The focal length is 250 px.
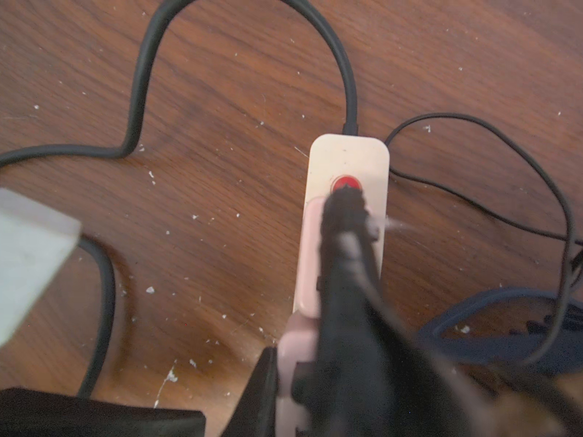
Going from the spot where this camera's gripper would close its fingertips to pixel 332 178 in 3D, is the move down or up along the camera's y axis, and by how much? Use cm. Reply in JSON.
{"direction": "up", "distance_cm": 6.8}

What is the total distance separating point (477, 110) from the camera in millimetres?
142

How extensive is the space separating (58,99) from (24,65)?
34mm

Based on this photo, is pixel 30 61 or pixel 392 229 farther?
pixel 30 61

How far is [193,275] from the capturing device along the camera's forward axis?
148mm

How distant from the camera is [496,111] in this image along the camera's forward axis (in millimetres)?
141

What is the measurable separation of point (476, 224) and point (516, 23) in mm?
123

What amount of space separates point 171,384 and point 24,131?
6.86 inches

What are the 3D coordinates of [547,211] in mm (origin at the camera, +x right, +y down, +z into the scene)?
(148, -4, 132)

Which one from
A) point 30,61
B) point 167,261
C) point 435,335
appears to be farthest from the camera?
point 30,61

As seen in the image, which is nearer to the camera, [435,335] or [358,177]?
[358,177]

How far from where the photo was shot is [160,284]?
0.15m

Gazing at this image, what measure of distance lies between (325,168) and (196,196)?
0.276 feet

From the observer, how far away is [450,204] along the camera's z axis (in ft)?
0.45

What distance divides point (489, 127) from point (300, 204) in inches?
4.73

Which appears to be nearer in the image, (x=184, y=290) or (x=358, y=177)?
(x=358, y=177)

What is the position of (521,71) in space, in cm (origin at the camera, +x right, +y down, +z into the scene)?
(14.1, -8.4, 14.2)

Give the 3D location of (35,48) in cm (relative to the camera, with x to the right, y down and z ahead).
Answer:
(-16.8, -10.4, 17.2)

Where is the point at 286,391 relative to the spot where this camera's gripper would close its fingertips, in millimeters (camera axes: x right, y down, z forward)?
(-8, -2, -20)

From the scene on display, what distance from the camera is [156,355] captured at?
148 mm

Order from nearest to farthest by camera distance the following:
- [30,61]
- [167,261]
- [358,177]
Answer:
[358,177], [167,261], [30,61]

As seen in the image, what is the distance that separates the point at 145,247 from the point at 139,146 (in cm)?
5.9

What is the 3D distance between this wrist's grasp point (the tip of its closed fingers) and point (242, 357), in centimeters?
6.2

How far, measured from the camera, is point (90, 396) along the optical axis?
0.15 meters

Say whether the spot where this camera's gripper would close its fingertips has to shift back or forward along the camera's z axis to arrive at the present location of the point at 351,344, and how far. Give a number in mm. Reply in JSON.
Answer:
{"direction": "back", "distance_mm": 27}

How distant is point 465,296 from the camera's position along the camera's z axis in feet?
0.44

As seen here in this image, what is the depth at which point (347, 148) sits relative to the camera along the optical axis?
0.11 meters
